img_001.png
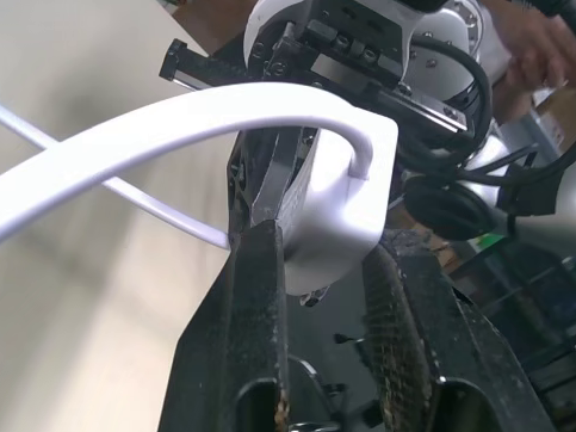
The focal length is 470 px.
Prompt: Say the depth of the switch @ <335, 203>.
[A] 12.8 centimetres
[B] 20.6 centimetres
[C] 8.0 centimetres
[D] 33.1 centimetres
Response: C

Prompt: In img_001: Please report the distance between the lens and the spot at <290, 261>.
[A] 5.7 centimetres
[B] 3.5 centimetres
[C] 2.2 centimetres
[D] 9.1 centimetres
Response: D

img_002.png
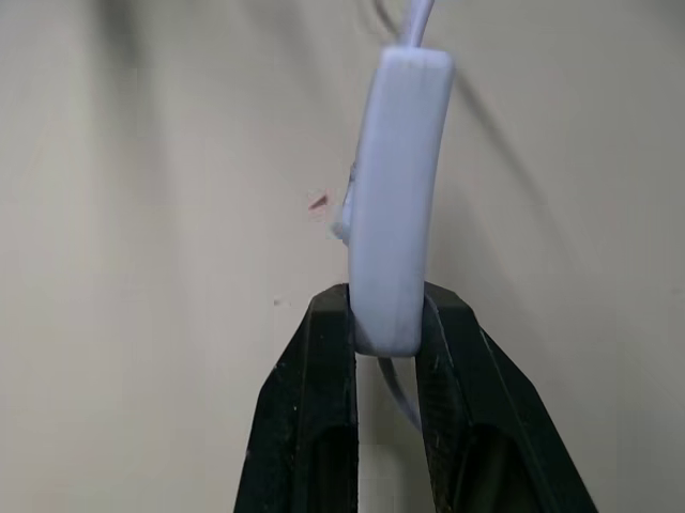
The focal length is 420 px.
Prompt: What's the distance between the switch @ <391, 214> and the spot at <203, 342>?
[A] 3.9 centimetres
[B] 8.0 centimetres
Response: B

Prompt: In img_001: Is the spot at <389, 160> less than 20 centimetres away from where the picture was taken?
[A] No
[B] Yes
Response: B

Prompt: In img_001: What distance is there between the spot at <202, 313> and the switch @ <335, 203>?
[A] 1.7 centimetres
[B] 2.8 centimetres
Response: B

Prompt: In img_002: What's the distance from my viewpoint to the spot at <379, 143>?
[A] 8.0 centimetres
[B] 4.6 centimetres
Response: A

